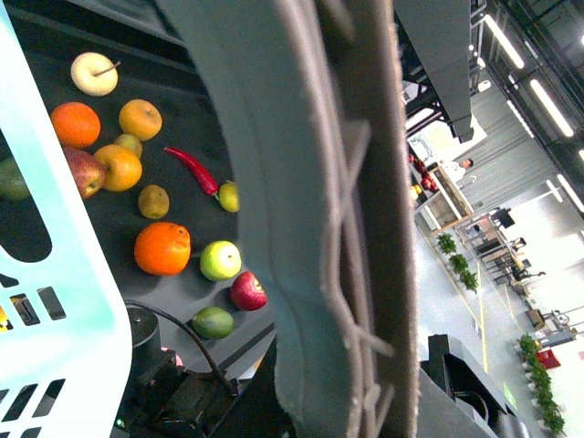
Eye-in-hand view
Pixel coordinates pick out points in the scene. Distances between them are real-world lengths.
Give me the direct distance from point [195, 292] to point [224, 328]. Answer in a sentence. Point [195, 292] and point [224, 328] sit about 95 millimetres from each other.
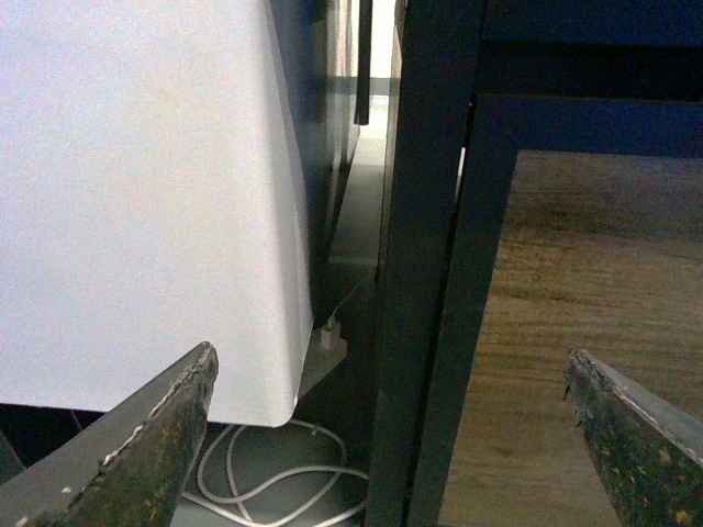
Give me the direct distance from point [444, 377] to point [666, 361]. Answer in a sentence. Point [444, 377] and point [666, 361] sit about 172 millimetres from each other.
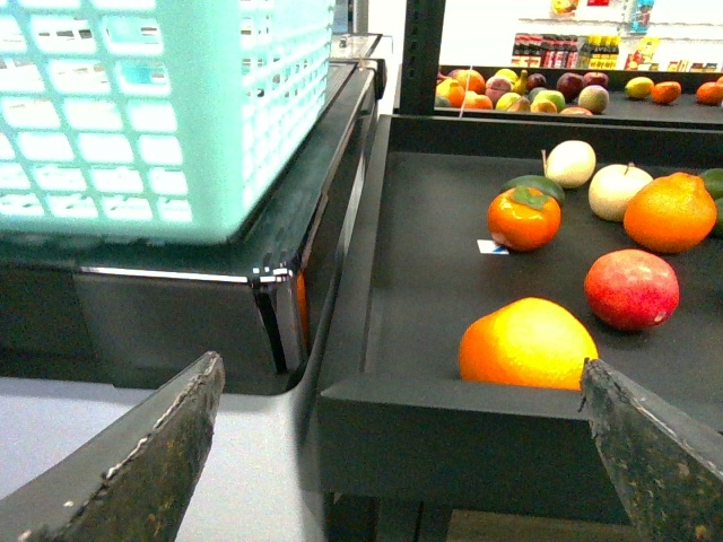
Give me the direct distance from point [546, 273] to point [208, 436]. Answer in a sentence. Point [546, 273] and point [208, 436] sit about 480 millimetres from each other.
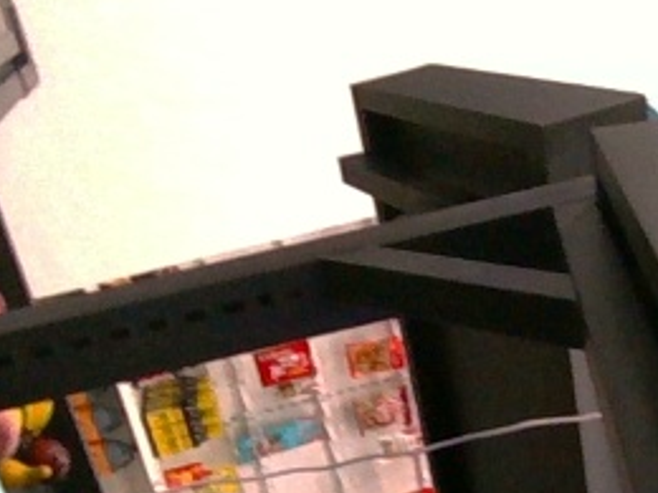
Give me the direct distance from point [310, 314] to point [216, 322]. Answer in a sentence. Point [310, 314] and point [216, 322] sit about 63 millimetres from each other.
